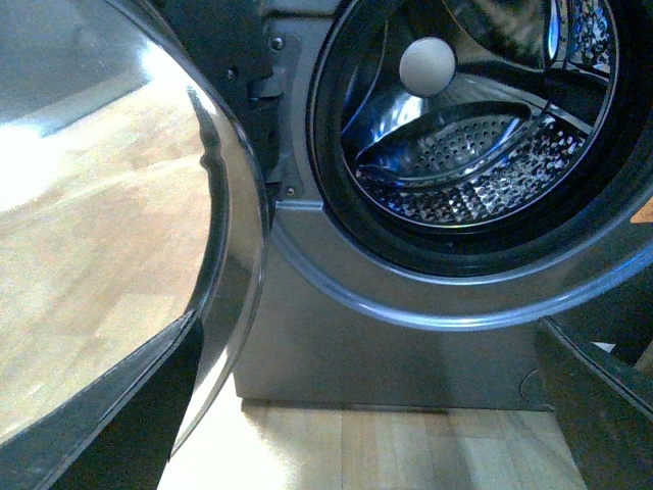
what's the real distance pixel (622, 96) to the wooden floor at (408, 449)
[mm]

545mm

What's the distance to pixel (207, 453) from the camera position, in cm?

60.9cm

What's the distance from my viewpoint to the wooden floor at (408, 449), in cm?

62.6cm

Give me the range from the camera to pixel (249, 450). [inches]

24.2in

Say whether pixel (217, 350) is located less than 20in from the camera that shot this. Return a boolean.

true

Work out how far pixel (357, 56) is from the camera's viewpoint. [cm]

38.0cm

